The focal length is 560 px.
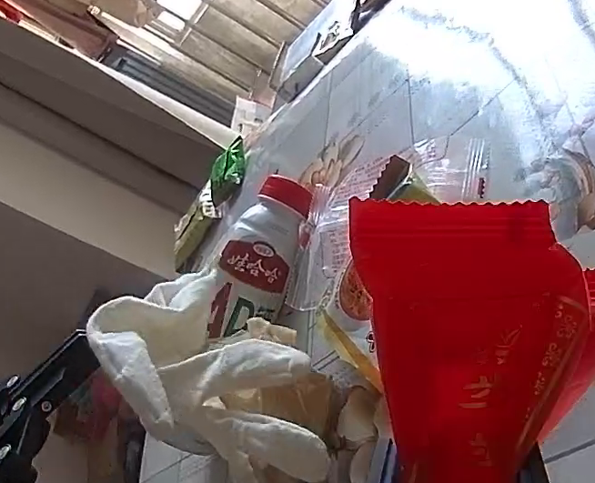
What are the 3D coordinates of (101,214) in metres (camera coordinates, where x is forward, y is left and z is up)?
(1.421, 0.522, 0.083)

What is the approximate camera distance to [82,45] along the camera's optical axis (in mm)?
1804

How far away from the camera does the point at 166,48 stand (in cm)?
255.8

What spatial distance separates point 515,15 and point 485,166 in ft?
0.395

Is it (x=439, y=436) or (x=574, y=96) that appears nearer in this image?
(x=439, y=436)

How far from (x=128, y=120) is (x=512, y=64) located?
1.283 metres

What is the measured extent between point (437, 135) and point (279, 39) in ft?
7.645

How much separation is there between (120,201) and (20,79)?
0.446 m

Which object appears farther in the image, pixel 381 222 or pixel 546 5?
pixel 546 5

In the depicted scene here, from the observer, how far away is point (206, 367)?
0.887 feet

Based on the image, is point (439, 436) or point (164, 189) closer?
point (439, 436)

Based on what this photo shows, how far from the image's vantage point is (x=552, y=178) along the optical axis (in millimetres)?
219

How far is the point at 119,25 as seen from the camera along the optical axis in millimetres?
1911

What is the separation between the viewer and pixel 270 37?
247.4 cm

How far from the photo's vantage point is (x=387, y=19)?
0.508 metres

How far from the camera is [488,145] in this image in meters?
0.272

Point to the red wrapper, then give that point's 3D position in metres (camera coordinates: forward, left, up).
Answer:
[466, 337], at (0.107, -0.033, -0.019)

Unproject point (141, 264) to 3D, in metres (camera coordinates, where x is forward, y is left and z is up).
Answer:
(1.423, 0.409, -0.048)
